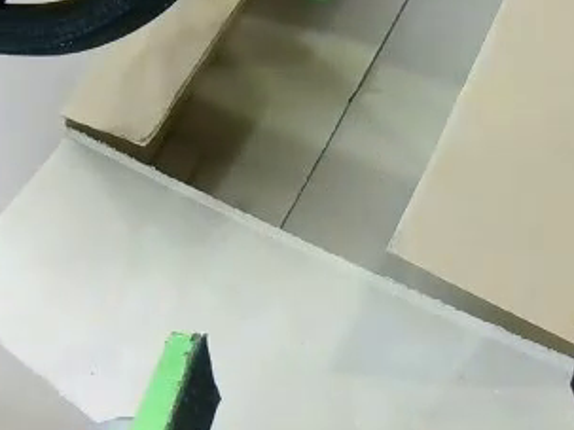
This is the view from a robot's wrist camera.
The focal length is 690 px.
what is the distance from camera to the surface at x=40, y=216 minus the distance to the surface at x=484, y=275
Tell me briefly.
14.3 centimetres more distance.

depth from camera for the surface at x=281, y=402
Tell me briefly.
I'd estimate 30.8 centimetres.

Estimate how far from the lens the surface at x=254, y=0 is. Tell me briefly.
The depth is 54.4 centimetres.

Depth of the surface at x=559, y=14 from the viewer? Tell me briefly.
About 27.4 centimetres from the camera.

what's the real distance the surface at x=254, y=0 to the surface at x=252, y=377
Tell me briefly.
I get 33.7 centimetres.

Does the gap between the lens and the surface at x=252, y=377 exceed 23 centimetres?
Yep.

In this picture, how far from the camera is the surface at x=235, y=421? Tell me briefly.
That's 31.2 centimetres.

